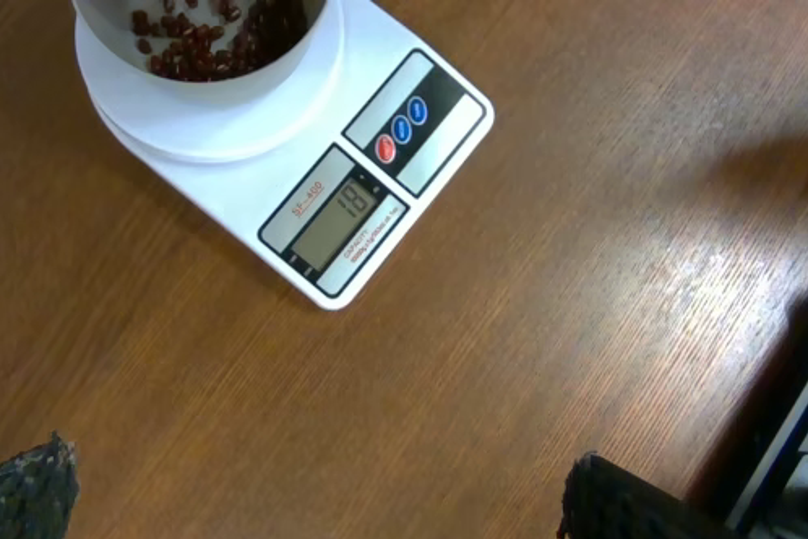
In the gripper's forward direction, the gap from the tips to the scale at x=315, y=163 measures 8.7 in.
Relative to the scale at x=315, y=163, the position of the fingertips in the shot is lower.
